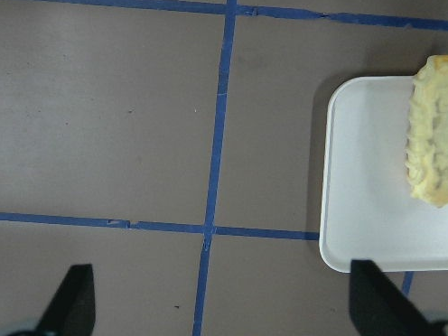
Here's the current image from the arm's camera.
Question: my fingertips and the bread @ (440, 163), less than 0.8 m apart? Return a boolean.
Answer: True

